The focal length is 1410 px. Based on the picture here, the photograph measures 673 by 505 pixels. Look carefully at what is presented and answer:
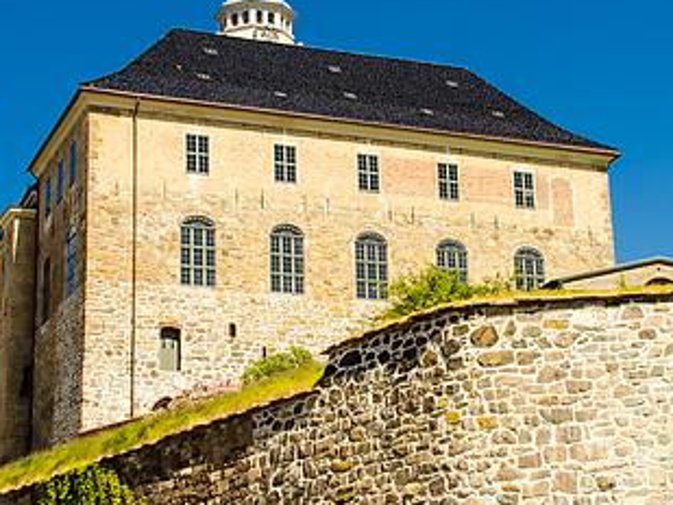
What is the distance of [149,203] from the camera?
130 ft

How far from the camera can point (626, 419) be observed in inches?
708

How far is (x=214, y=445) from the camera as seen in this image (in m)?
22.0

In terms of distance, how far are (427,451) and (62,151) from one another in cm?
2637

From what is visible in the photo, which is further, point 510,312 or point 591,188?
point 591,188

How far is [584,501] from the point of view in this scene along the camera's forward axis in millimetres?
17677

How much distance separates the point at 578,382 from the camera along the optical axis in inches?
715

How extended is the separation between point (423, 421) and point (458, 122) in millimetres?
26927

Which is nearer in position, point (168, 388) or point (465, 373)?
point (465, 373)

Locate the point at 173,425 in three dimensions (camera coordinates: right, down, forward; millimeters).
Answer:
(-2722, 2888, 23715)

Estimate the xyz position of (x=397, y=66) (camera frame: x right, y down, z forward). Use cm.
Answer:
(213, -651, 4913)

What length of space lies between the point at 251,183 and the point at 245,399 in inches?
741

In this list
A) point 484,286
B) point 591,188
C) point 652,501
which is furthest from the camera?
point 591,188

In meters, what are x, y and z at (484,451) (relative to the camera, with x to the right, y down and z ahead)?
(1.90, 2.55, 18.05)

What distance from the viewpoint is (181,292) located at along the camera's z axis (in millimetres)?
39233

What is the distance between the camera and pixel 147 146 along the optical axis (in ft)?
131

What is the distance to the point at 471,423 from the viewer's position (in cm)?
1820

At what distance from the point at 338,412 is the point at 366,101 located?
26.0 m

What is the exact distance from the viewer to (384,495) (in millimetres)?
18860

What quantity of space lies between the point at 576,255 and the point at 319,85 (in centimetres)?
980

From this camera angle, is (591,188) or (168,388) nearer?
(168,388)

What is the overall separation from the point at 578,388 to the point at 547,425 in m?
0.63

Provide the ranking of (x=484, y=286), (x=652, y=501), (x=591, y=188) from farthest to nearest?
1. (x=591, y=188)
2. (x=484, y=286)
3. (x=652, y=501)
